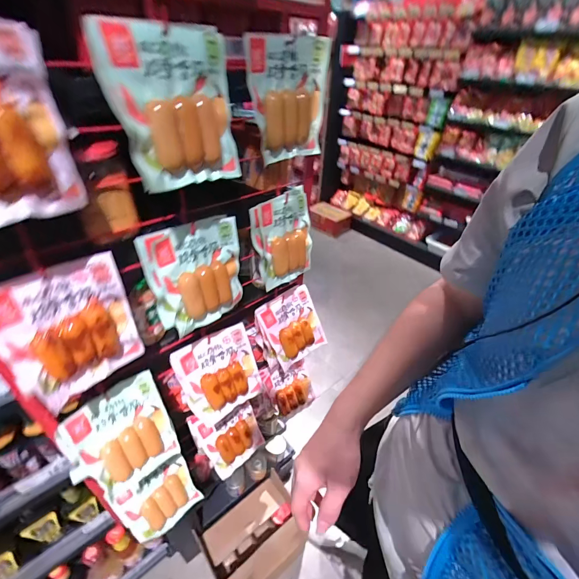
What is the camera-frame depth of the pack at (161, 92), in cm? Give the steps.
Edges: (158, 21), (158, 193)
Physical span across the view ≈ 17.4 cm
Apparent span = 193 - 21 = 172 px
Focal length ≈ 310 px
Distance = focal length * physical span / apparent span = 310 * 17.4 / 172 = 31.4 cm
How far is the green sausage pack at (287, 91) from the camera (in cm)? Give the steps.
Edges: (279, 33), (279, 161)
Physical span across the view ≈ 17.7 cm
Apparent span = 161 - 33 = 128 px
Distance = focal length * physical span / apparent span = 310 * 17.7 / 128 = 42.9 cm
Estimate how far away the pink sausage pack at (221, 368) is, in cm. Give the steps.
Edges: (190, 344), (222, 419)
Physical span across the view ≈ 14.5 cm
Apparent span = sqrt((222 - 190)^2 + (419 - 344)^2) = 82 px
Distance = focal length * physical span / apparent span = 310 * 14.5 / 82 = 54.8 cm
